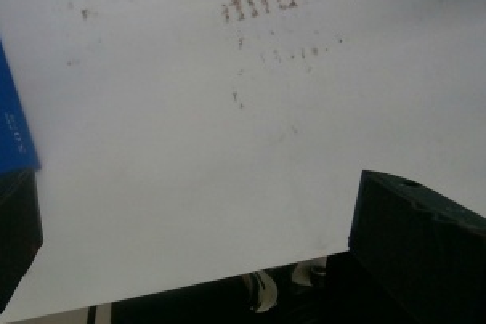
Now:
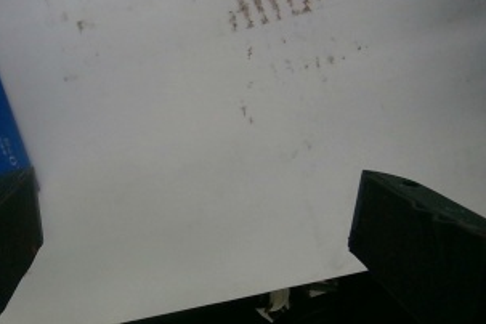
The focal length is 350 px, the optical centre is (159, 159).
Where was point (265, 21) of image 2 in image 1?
[255, 14]
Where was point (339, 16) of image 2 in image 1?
[322, 12]
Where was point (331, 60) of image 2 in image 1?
[315, 51]
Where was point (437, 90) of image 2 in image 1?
[410, 81]
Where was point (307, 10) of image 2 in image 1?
[293, 5]
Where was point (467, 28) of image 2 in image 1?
[436, 25]
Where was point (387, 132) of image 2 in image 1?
[366, 119]
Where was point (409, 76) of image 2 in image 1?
[386, 67]
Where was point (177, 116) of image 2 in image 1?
[173, 100]
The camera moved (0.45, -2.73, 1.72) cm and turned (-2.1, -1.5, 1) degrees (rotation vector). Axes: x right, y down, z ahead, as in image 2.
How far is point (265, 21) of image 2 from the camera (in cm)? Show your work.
In image 1: (255, 14)
Lens distortion: small
Without the rotation = (255, 14) rotated by (2.1, 1.5, -1) degrees = (264, -4)
Shift in y = -4 - 21 = -25 px
Pixels from centre = -4 - 159 = -163 px
Depth = (focal length · move down - pixels from centre · move ahead) / shift = (350 · (-2.73) - (-163) · 1.72) / (-25) = (-955.5 - (-280.36)) / (-25) = -675.14 / (-25) = 27.0 cm
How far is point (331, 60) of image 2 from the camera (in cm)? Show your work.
In image 1: (315, 51)
Lens distortion: small
Without the rotation = (315, 51) rotated by (2.1, 1.5, -1) degrees = (326, 32)
Shift in y = 32 - 60 = -28 px
Pixels from centre = 32 - 159 = -127 px
Depth = (focal length · move down - pixels from centre · move ahead) / shift = (350 · (-2.73) - (-127) · 1.72) / (-28) = (-955.5 - (-218.44)) / (-28) = -737.06 / (-28) = 26.3 cm
